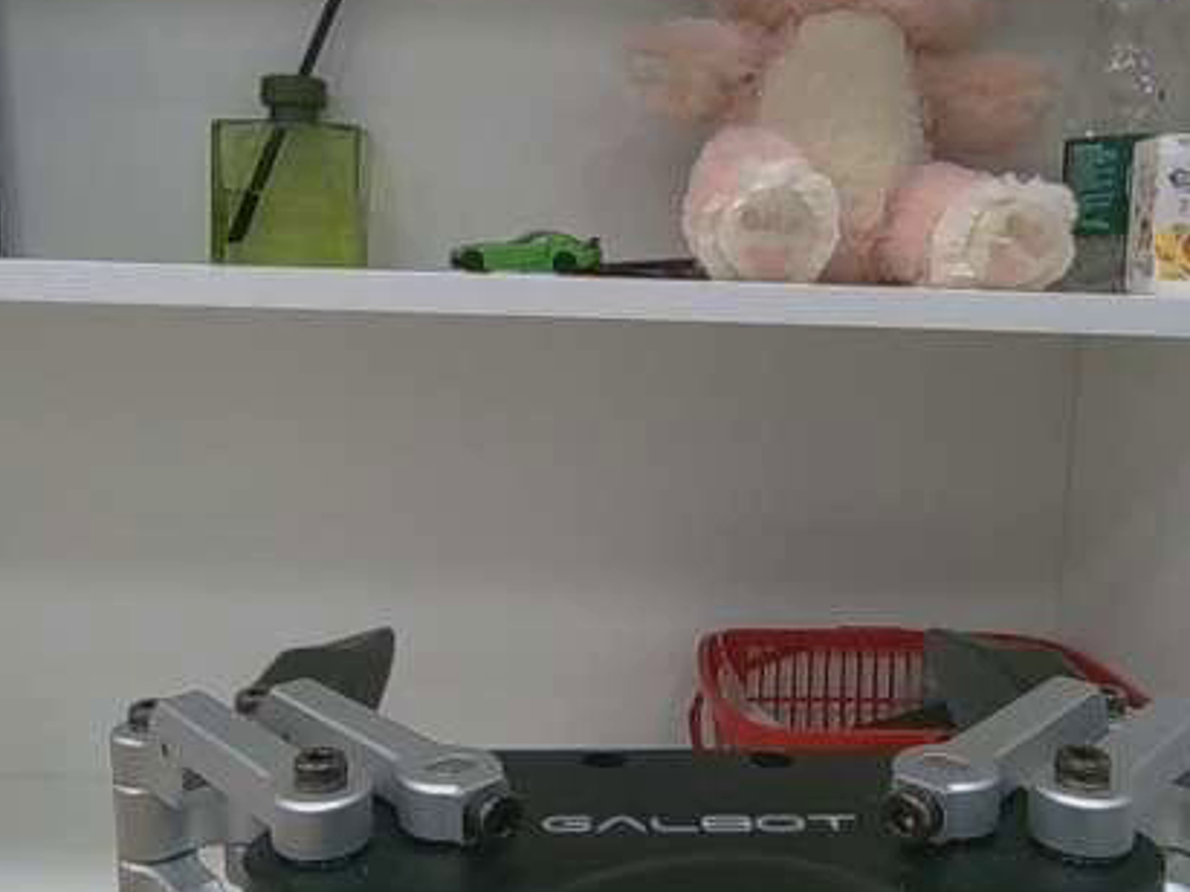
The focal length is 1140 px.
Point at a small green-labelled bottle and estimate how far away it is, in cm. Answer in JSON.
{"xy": [288, 169], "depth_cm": 69.2}
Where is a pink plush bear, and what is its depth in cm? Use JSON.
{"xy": [835, 68], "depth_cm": 62.3}
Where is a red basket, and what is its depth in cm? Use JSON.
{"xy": [783, 690], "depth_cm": 75.8}
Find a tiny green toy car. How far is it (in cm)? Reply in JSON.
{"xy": [537, 250], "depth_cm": 57.9}
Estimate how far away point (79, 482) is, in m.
0.745
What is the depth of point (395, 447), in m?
0.749
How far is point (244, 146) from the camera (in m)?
0.689
